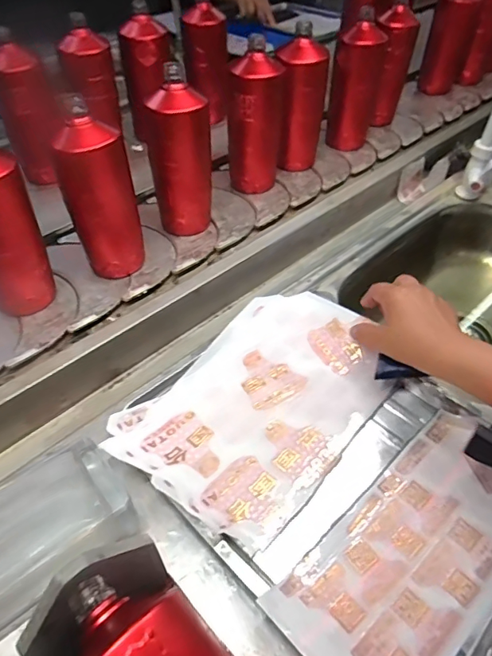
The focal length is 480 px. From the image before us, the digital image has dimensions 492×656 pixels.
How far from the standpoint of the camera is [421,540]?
0.416 meters

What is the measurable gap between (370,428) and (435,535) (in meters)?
0.117

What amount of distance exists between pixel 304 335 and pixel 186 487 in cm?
23.4

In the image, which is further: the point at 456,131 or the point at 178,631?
the point at 456,131

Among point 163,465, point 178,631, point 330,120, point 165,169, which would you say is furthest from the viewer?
point 330,120

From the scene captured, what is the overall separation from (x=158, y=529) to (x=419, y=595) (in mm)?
224

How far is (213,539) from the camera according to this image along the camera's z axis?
404 mm

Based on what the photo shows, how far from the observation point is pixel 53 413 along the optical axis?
546mm

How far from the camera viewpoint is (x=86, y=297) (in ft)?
1.993

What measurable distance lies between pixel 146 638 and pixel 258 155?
2.145 feet

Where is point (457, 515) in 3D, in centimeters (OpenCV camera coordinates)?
(19.0, 16.9, 43.1)

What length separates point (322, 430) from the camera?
49.7cm

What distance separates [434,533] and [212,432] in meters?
0.225

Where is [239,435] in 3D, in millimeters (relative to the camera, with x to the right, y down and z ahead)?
(-7, 111, 491)

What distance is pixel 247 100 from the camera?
2.213ft

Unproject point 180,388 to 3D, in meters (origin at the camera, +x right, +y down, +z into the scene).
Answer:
(-0.073, 0.067, 0.529)

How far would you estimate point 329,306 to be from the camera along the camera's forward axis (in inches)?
23.33

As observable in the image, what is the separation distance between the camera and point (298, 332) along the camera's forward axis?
0.583 metres

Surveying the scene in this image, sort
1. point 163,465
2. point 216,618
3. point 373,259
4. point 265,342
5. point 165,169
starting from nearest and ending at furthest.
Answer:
point 216,618 < point 163,465 < point 265,342 < point 165,169 < point 373,259

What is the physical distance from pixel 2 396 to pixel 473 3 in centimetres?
108.8

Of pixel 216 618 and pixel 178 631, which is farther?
pixel 216 618

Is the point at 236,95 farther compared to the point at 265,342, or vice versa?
the point at 236,95

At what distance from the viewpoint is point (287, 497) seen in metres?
0.444
